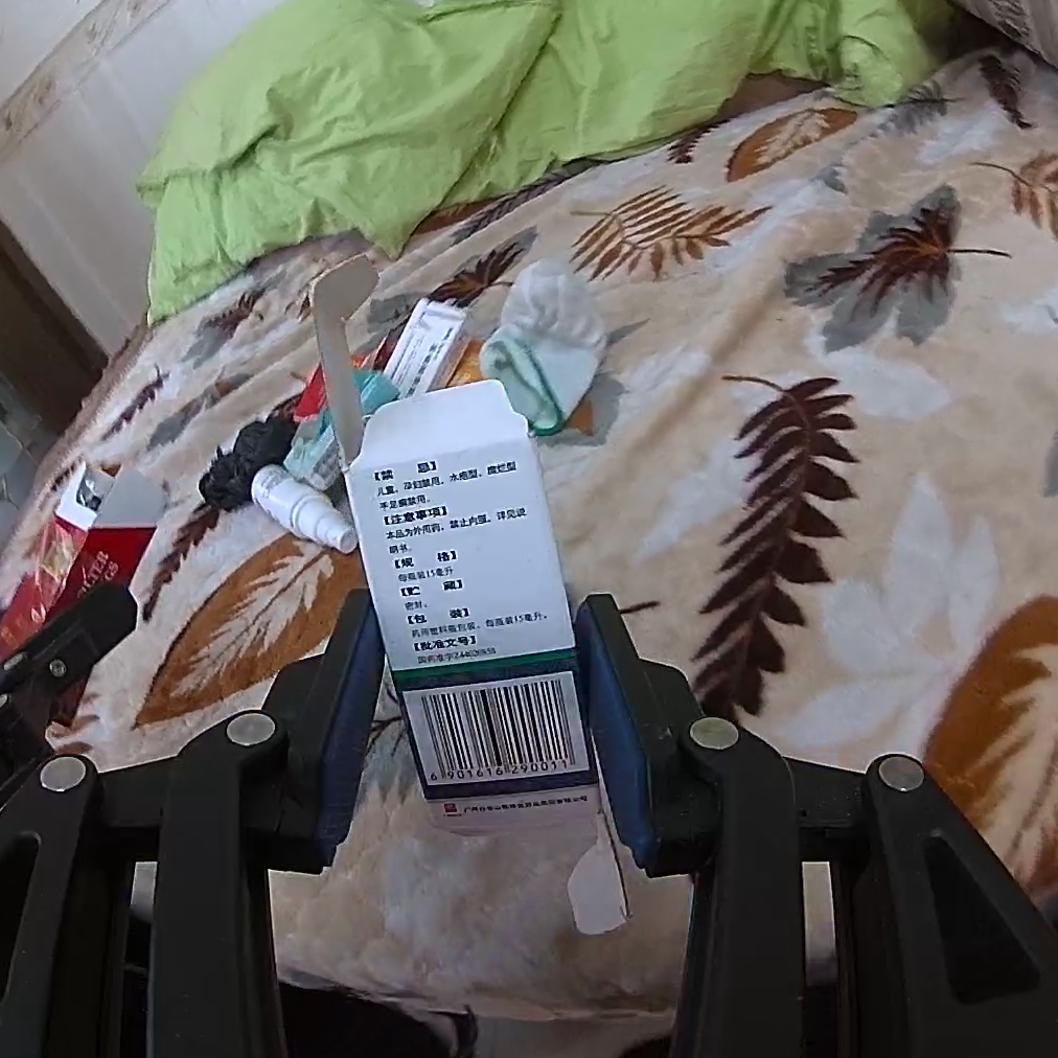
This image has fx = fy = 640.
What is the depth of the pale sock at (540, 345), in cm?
36.1
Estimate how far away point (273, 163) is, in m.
0.672
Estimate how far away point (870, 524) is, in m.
0.211
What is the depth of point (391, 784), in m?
0.227
